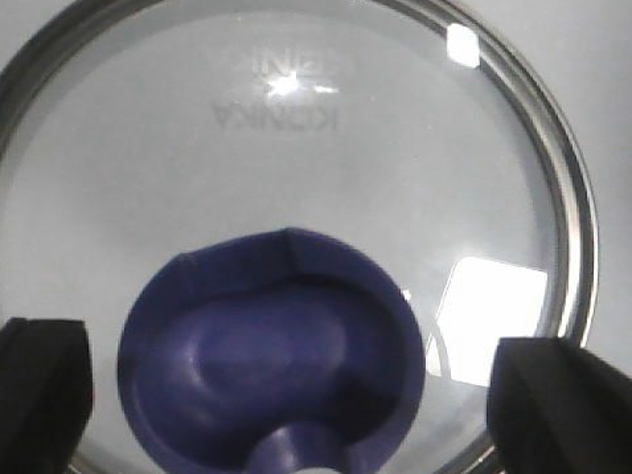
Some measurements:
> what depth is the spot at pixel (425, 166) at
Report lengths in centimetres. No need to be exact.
about 18 cm
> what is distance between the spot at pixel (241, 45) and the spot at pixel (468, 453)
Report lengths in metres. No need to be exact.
about 0.13 m
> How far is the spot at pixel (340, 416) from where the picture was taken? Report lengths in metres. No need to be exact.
about 0.14 m
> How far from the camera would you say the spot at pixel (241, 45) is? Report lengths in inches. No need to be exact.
about 7 in
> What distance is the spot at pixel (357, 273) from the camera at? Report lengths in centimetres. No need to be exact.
about 12 cm
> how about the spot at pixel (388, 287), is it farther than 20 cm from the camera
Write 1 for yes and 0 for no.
0
